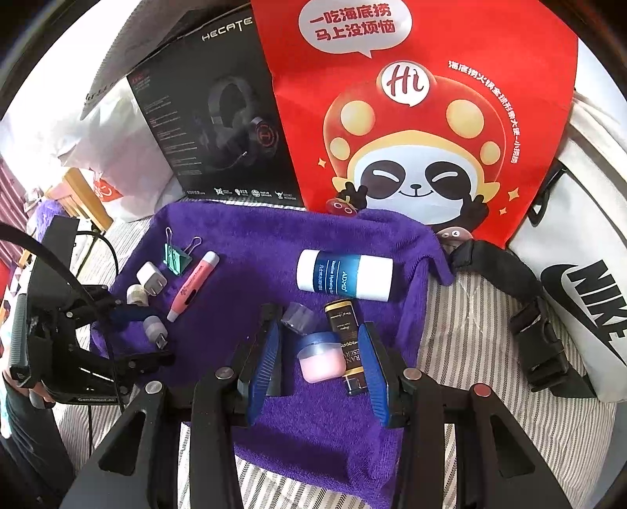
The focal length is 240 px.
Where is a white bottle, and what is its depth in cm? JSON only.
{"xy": [362, 276], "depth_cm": 17.9}
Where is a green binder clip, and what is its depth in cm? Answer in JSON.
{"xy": [177, 259], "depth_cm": 24.3}
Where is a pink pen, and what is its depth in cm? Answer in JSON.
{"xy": [210, 260], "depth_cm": 23.9}
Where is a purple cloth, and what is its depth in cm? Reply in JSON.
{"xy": [323, 437], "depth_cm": 14.4}
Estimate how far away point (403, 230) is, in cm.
19.1
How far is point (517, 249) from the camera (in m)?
0.180
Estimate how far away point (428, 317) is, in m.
0.190
